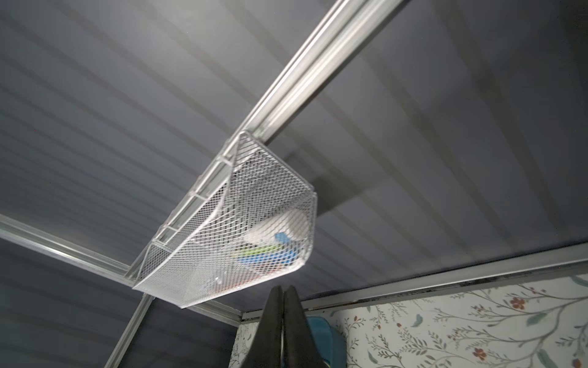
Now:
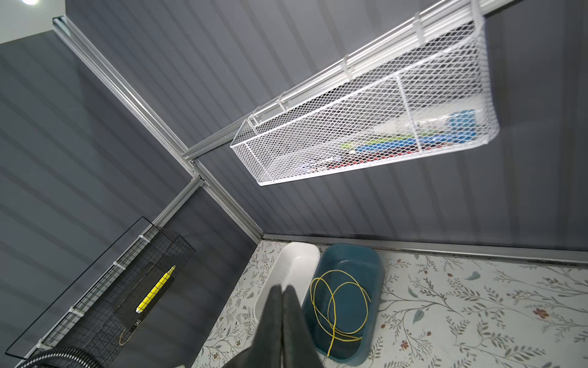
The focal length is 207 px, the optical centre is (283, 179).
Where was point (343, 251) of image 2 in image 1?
hidden
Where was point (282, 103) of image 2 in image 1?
[172, 224]
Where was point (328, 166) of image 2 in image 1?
[215, 290]
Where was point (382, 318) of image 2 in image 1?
out of view
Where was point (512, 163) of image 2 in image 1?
[388, 215]
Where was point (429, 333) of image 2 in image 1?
out of view
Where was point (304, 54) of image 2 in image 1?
[168, 182]
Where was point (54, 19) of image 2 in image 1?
out of view
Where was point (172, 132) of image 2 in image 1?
[108, 258]
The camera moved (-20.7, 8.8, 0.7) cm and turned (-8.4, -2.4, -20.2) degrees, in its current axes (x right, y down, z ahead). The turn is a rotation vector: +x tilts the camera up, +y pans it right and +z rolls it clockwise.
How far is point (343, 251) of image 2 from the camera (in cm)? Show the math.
Match in image 1: hidden, so can't triangulate
Depth ≈ 58.6 cm
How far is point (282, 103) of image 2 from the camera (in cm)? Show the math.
Match in image 1: (172, 224)
Lens distortion: small
Without the rotation = (172, 224) rotated by (8.4, 2.4, 20.2) degrees = (180, 155)
Disparity in x = 180 - 282 = -102 px
Pixels from centre = 180 - 283 = -103 px
Depth = (focal length * move right - pixels from centre * move ahead) / disparity = (207 * (-20.7) - (-103) * 0.7) / (-102) = (-4284.9 - (-72.1)) / (-102) = -4212.8 / (-102) = 41.3 cm
